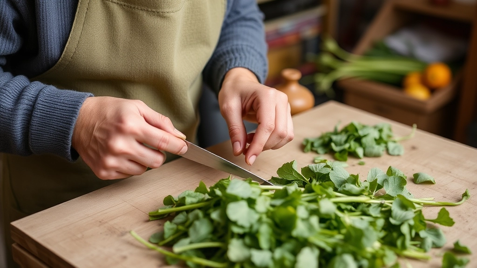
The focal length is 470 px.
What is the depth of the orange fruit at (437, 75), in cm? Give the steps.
Edge pixels: (423, 75), (452, 75)
Real span: about 13.5 cm
Apparent span = 452 - 423 = 29 px
Depth = focal length * real span / apparent span = 470 * 13.5 / 29 = 218.8 cm
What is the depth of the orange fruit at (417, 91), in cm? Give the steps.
Edge pixels: (404, 88), (430, 96)
Real span: about 12.5 cm
Apparent span = sqrt((430 - 404)^2 + (96 - 88)^2) = 27 px
Depth = focal length * real span / apparent span = 470 * 12.5 / 27 = 217.6 cm
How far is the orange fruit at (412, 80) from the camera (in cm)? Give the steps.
Edge pixels: (402, 81), (421, 77)
Real span: about 9.4 cm
Apparent span = sqrt((421 - 402)^2 + (81 - 77)^2) = 19 px
Depth = focal length * real span / apparent span = 470 * 9.4 / 19 = 232.5 cm
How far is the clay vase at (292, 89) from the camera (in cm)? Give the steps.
Edge pixels: (283, 69), (305, 110)
Real span: about 13.4 cm
Apparent span = sqrt((305 - 283)^2 + (110 - 69)^2) = 47 px
Depth = focal length * real span / apparent span = 470 * 13.4 / 47 = 134.0 cm
